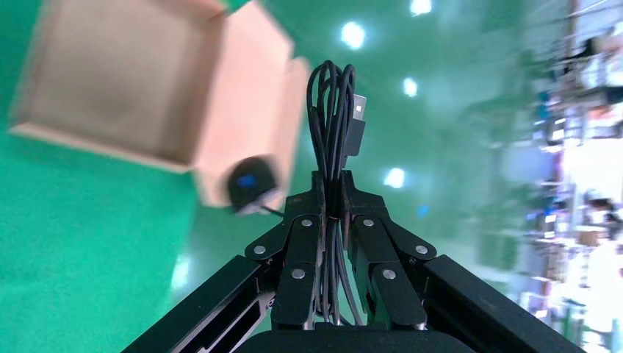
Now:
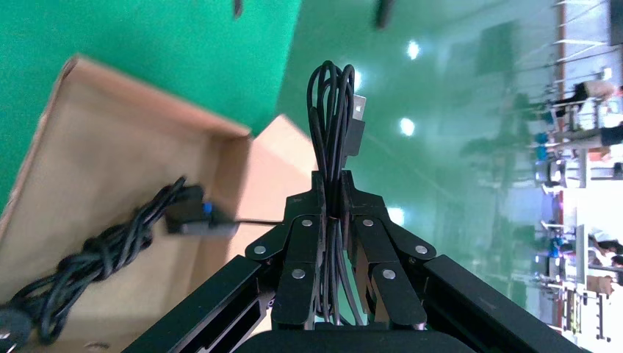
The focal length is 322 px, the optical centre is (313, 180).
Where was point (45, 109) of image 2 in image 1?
out of view
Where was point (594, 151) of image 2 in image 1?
[596, 109]
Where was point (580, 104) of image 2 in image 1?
[586, 60]
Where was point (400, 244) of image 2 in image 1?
on the gripper
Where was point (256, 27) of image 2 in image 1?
out of view
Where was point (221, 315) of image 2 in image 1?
on the gripper
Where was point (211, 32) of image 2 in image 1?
out of view
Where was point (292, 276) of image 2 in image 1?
on the gripper
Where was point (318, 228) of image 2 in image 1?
on the gripper
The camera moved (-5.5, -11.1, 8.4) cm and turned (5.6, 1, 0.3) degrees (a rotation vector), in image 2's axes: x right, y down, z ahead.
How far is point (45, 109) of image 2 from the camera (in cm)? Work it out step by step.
Same point in image 1: out of view, so can't triangulate
Depth by eye: about 26.4 cm
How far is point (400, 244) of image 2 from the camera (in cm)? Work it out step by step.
Same point in image 1: it moves with the camera, so can't triangulate
Depth by eye: about 10.2 cm
